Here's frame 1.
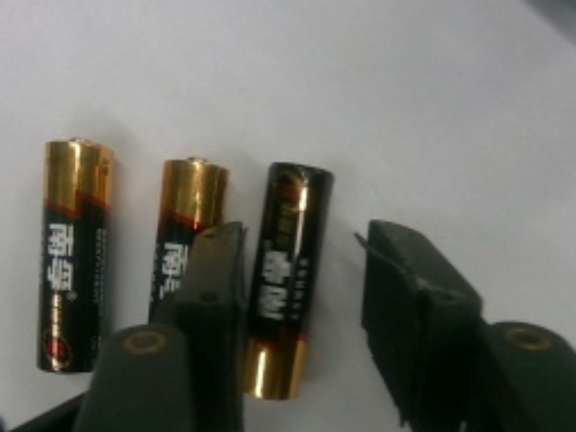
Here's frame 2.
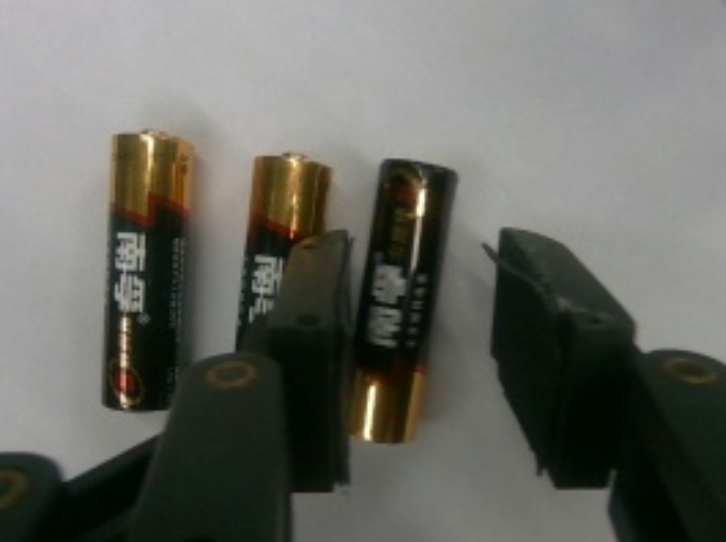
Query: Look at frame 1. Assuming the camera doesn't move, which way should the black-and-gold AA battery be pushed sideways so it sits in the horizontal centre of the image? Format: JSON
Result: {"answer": "right"}
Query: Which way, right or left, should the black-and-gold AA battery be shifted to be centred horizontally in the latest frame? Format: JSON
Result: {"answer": "right"}
